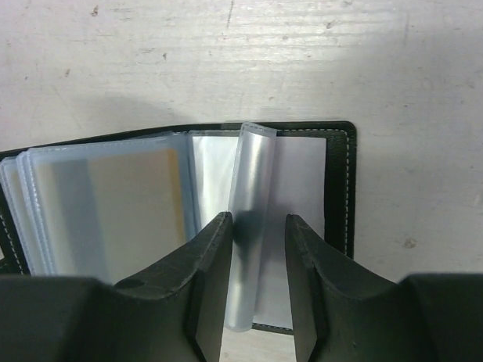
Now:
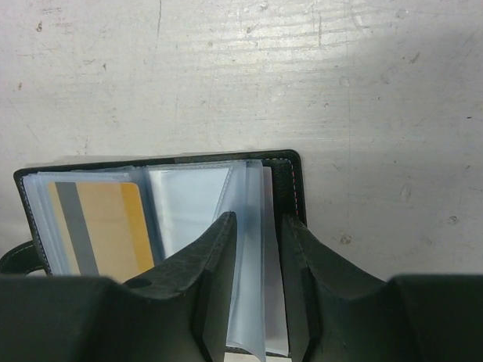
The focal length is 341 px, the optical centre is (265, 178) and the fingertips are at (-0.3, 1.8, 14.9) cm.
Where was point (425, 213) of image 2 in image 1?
out of view
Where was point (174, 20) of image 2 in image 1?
[247, 11]
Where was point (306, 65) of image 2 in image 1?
[388, 65]
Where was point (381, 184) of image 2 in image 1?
[454, 189]
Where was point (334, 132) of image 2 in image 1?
[410, 135]
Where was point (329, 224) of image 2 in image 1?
[394, 227]
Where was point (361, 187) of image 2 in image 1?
[432, 191]
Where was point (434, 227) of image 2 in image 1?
out of view
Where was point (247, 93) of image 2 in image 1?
[321, 91]
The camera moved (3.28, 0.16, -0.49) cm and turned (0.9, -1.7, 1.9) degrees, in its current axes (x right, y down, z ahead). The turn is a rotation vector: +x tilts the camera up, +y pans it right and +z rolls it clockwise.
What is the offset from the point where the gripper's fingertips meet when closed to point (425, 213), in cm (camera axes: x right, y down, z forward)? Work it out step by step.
Match in image 1: out of view, so can't triangulate
Estimated depth ≈ 13.7 cm
Right of the camera = (x - centre x) · depth / focal length = (425 - 265) · 13.7 / 341 = 6.4 cm
Down from the camera = (y - centre y) · depth / focal length = (213 - 178) · 13.7 / 341 = 1.4 cm
Offset = (right, down, depth) - fingertips = (6.4, 1.4, 13.7) - (-0.3, 1.8, 14.9) = (6.7, -0.4, -1.2) cm
Between the fingers? no
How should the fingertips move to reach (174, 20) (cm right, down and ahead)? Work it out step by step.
Match in image 1: (247, 11)
Lens distortion: small
Corrected for the turn = (247, 11) rotated by (-0.9, 1.7, -1.9) degrees = (252, 18)
Disparity in x = 252 - 174 = 78 px
Pixels from centre = 252 - 265 = -13 px
Depth = (focal length · move right - pixels from centre · move ahead) / disparity = (341 · 3.28 - (-13) · (-0.49)) / 78 = (1118.48 - 6.37) / 78 = 1112.11 / 78 = 14.3 cm
Right of the camera = (x - centre x) · depth / focal length = (174 - 265) · 14.3 / 341 = -3.8 cm
Down from the camera = (y - centre y) · depth / focal length = (20 - 178) · 14.3 / 341 = -6.6 cm
Offset = (right, down, depth) - fingertips = (-3.8, -6.6, 14.3) - (-0.3, 1.8, 14.9) = (-3.5, -8.4, -0.6) cm
Between the fingers? no
